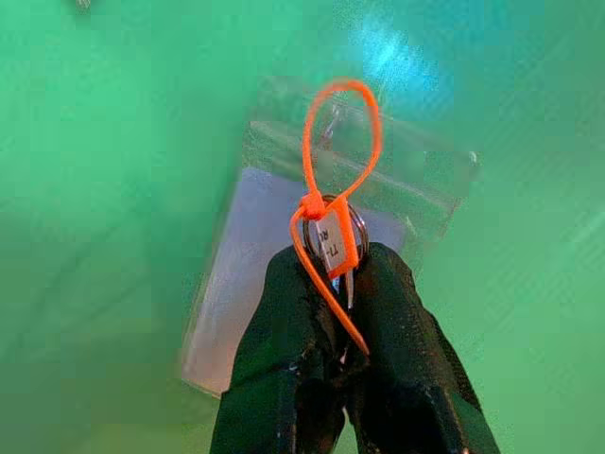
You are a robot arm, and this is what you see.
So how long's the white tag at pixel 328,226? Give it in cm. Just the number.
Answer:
1.1
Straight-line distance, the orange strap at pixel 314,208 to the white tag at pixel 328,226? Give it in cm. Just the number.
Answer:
0.6
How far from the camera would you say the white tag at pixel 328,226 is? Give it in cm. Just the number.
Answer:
8.2
